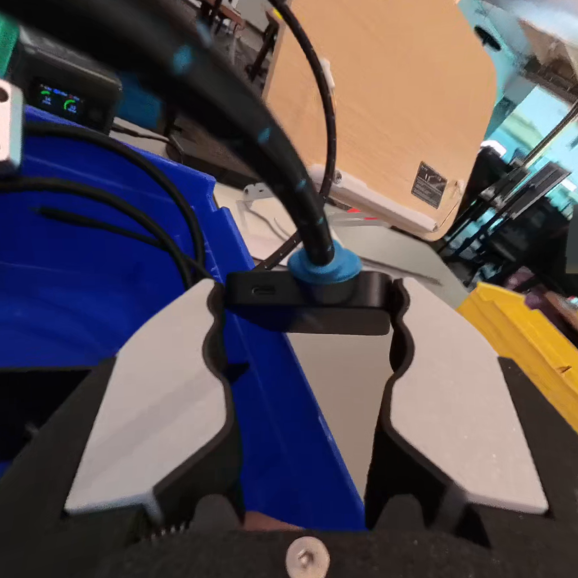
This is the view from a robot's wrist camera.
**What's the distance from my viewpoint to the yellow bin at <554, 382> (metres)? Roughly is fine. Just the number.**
0.43

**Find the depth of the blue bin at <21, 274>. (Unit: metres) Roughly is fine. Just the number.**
0.25

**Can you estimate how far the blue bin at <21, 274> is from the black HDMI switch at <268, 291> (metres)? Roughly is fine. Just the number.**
0.21

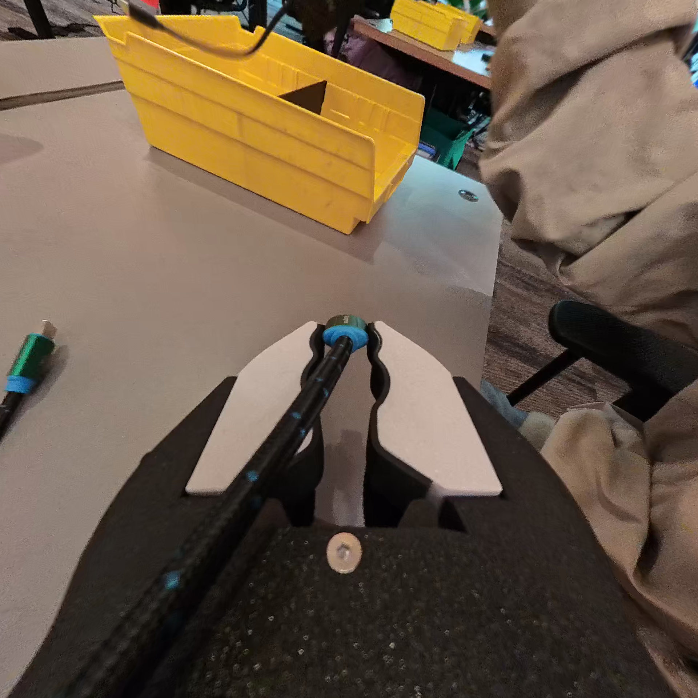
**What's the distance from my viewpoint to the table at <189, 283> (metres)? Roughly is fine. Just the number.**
0.24

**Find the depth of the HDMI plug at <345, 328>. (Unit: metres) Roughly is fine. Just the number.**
0.11

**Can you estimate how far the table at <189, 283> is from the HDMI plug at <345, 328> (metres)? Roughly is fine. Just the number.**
0.19

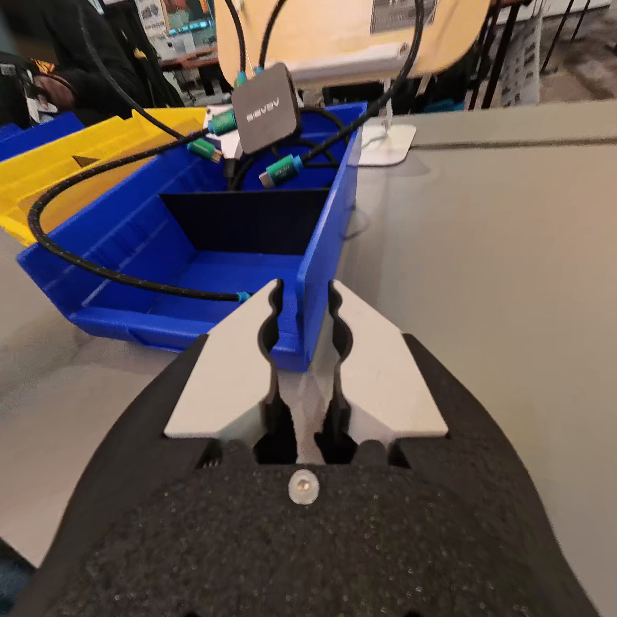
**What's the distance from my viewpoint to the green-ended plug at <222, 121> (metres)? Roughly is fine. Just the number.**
0.26

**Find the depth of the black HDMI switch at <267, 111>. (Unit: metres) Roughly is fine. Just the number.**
0.24

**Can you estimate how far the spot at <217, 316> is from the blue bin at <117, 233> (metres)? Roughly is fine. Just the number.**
0.12

